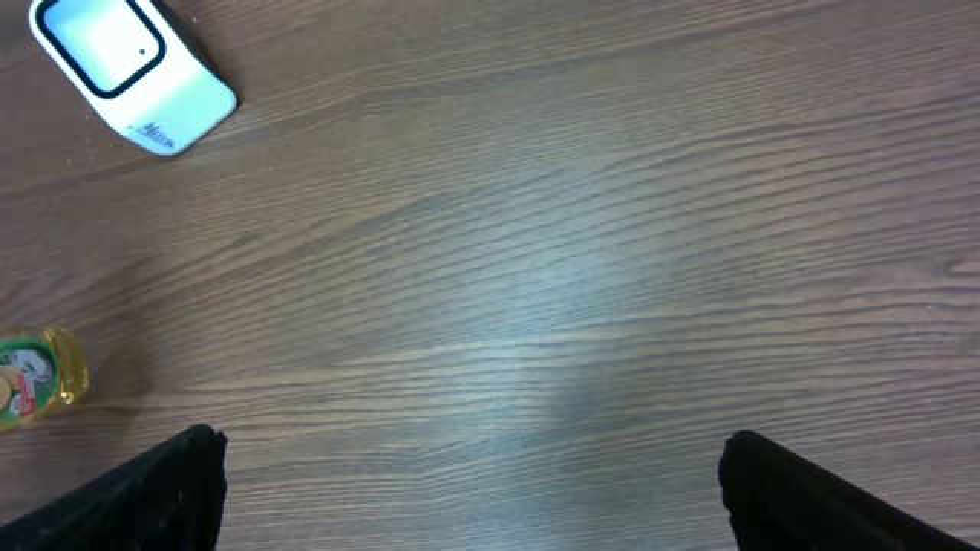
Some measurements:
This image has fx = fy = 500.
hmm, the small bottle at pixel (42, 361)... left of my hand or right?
left
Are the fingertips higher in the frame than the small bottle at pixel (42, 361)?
no
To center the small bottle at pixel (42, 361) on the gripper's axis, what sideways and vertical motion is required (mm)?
297 mm to the left, then 119 mm down
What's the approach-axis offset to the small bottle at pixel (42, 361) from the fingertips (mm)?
200 mm
